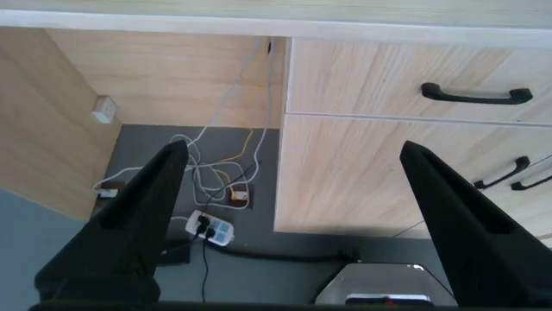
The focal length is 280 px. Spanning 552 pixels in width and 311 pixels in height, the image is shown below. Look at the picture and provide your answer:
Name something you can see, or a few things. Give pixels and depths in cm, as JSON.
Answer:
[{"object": "grey floor", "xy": [52, 233], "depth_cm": 104.0}, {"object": "power strip", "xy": [213, 225], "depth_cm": 105.4}]

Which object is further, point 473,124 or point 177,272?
point 177,272

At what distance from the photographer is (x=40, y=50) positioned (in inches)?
33.38

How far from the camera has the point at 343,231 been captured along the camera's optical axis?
39.52 inches

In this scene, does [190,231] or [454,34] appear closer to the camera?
[454,34]

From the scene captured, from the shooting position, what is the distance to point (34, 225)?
105.0 cm

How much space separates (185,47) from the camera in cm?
88.0

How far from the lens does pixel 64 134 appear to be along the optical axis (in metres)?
0.939

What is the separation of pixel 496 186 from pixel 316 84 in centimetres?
50.7

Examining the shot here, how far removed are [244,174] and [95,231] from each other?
1.067 metres

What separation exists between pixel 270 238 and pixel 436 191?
39.38 inches

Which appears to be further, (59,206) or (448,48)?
(59,206)

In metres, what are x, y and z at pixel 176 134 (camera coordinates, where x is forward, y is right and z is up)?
(1.226, -0.419, 0.104)

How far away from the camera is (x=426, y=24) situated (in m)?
0.276

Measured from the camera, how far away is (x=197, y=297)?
98.5cm

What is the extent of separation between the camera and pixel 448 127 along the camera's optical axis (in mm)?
425

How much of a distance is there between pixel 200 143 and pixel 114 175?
0.344m

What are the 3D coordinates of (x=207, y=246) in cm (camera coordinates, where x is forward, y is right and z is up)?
(104.6, -24.6, -31.8)
